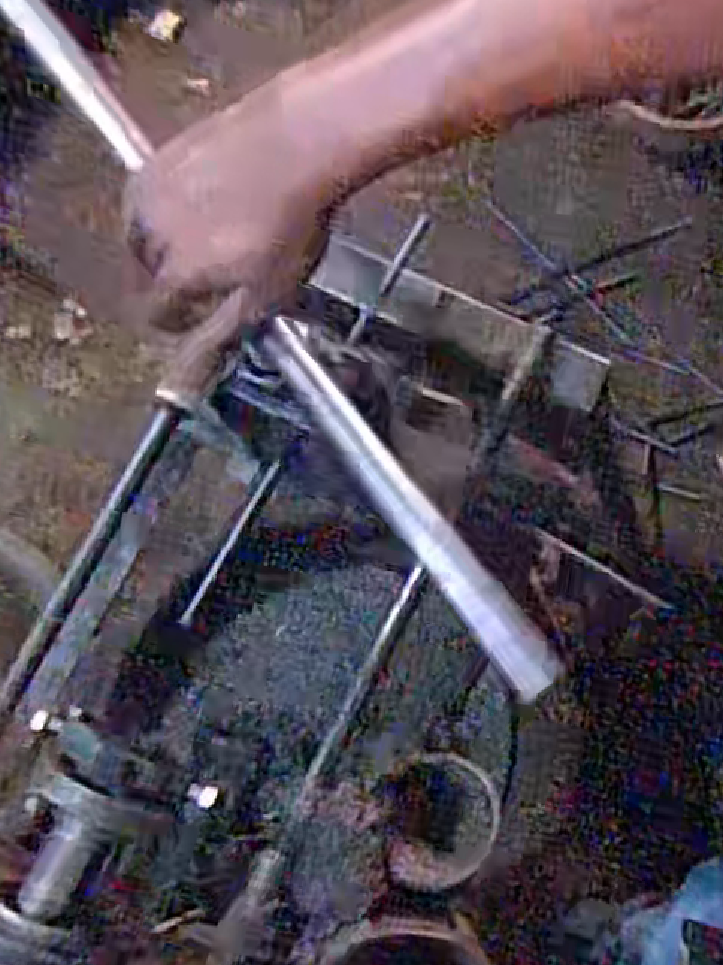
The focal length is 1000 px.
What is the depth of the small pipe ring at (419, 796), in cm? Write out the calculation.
Edge pixels: (441, 750), (441, 894)
Real span ≈ 9.9 cm
Apparent span = 894 - 750 = 144 px
Distance from the camera = focal length × real span / apparent span = 1000 × 9.9 / 144 = 68.8 cm
